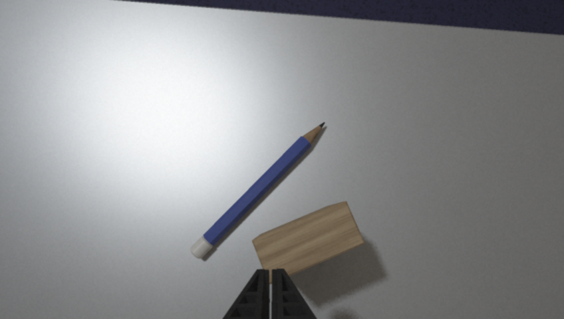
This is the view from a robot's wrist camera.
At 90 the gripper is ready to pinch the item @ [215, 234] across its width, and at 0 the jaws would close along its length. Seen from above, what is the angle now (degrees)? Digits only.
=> 45
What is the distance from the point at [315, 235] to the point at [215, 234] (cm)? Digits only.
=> 8.2
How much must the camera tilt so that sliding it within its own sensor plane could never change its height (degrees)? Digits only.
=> 9
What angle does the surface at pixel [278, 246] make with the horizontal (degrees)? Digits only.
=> 0
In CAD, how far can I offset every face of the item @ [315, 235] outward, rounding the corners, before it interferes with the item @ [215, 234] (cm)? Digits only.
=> 1.6
